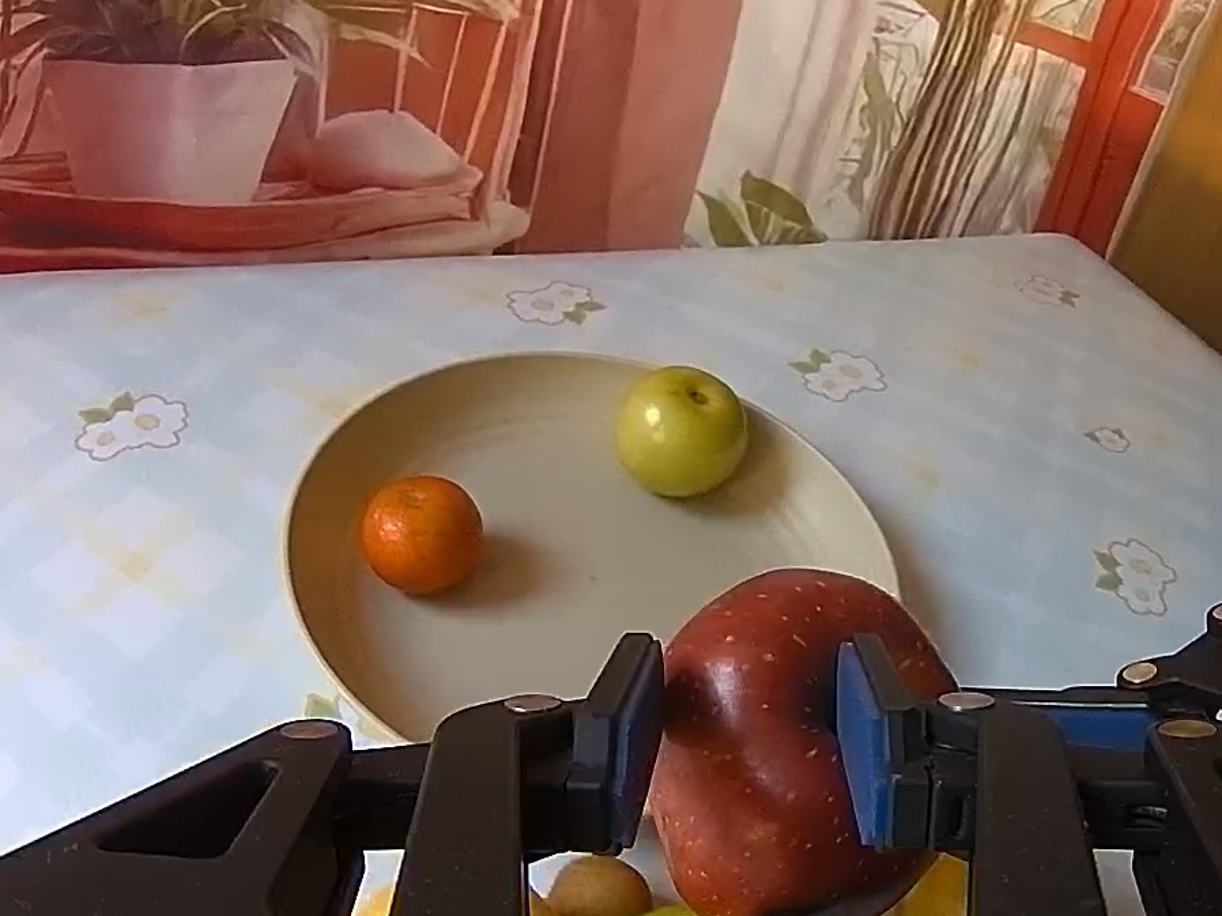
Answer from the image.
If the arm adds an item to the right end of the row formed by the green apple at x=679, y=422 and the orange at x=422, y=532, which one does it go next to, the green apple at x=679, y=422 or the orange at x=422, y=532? the green apple
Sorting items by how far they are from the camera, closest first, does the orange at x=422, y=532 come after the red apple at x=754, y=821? yes
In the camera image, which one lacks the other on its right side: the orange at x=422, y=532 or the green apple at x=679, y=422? the green apple
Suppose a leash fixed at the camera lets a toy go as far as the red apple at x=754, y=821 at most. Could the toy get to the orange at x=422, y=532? no
